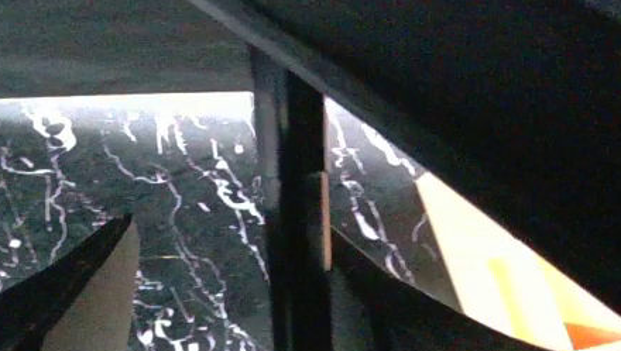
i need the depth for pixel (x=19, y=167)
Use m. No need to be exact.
0.44
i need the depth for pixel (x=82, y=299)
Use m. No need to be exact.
0.09
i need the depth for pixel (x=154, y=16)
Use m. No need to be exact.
0.42
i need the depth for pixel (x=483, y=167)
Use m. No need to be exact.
0.07
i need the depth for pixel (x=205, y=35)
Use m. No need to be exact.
0.44
